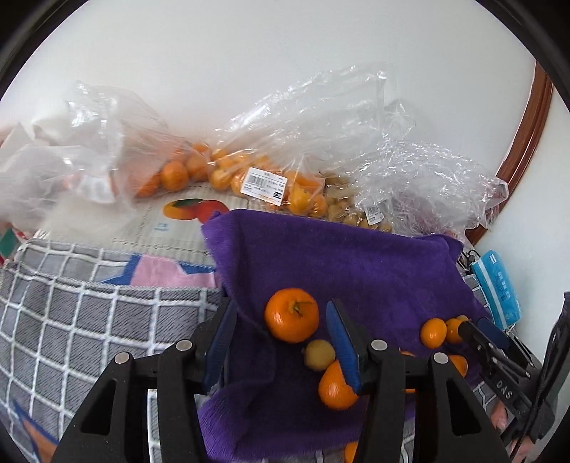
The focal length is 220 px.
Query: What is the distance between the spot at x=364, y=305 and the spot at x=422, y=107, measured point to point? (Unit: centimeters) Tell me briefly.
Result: Between the spot at x=364, y=305 and the spot at x=422, y=107, the distance is 36.5 cm.
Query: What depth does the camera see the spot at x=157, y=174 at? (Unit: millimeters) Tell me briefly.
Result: The spot at x=157, y=174 appears at a camera distance of 238 mm.
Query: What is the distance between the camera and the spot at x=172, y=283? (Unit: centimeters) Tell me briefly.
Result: Looking through the camera, the spot at x=172, y=283 is about 17.6 cm away.
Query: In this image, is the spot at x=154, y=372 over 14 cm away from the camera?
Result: no
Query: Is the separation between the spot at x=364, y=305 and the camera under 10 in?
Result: yes
